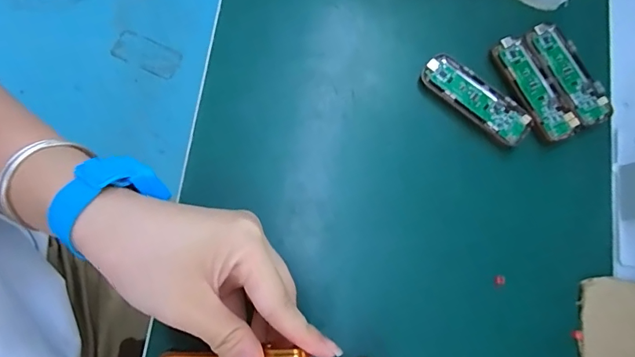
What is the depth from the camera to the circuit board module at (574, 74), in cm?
31.3
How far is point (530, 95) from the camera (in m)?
0.30
